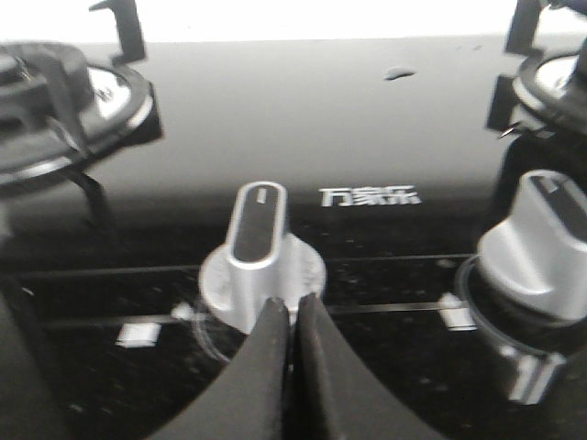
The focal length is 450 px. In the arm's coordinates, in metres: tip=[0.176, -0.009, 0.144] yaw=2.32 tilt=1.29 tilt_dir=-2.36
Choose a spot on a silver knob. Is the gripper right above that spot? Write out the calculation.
Silver knob: at (259, 248)
Where the gripper would land: (299, 410)
Error right in the image: about -0.009 m
Error up in the image: about 0.025 m
Image right, in the arm's axes = (cos(yaw), sin(yaw)) = (cos(2.32), sin(2.32)) = (-0.681, 0.732)
Image up, in the arm's axes = (-sin(yaw), cos(yaw)) = (-0.732, -0.681)
Move = error right * image right + error up * image up = -0.009 * (-0.681, 0.732) + 0.025 * (-0.732, -0.681) = (-0.012, -0.024) m
New position = tip + move = (0.176, -0.009) + (-0.012, -0.024) = (0.164, -0.033) m
Length of the move = sqrt((-0.012)^2 + (-0.024)^2) = 0.027 m
Lined up (within 0.02 m)? 0.027 >= 0.02, so no
